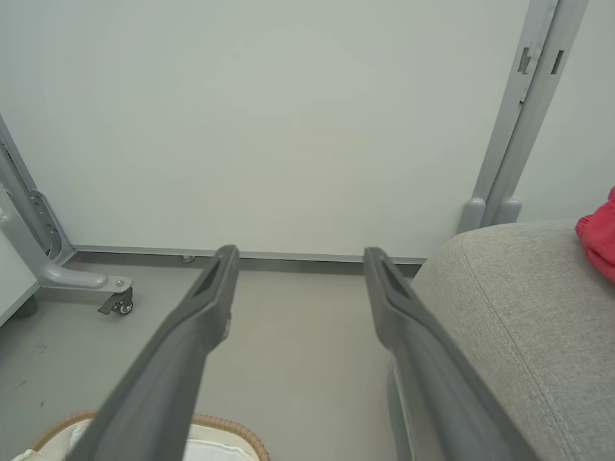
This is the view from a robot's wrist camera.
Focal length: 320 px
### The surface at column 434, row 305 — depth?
about 13.8 in

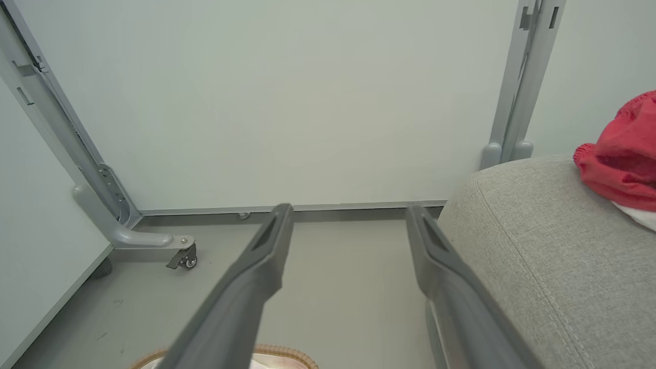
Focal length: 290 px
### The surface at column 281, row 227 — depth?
about 3.8 in

